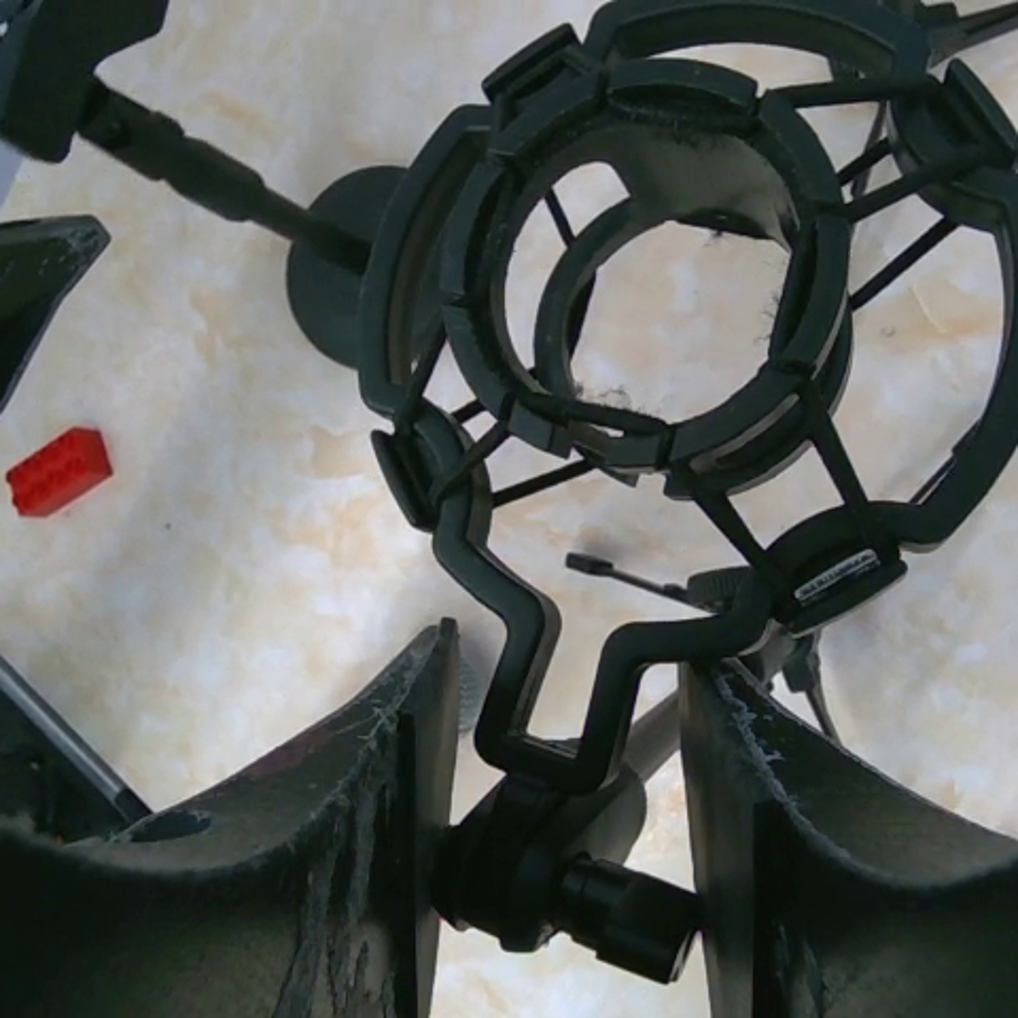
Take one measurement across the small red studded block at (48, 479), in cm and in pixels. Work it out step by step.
Actual span: about 6.9 cm
Opposite edges: (12, 504), (102, 444)
Apparent span = sqrt((102 - 12)^2 + (504 - 444)^2) = 108 px
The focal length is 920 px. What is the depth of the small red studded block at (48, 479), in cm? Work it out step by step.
Distance = focal length * actual span / apparent span = 920 * 6.9 / 108 = 58.8 cm
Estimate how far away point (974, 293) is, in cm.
39.3
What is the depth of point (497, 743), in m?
0.13
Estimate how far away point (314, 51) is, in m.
0.52
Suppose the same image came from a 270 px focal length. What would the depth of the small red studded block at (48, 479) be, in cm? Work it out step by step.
Distance = focal length * actual span / apparent span = 270 * 6.9 / 108 = 17.2 cm
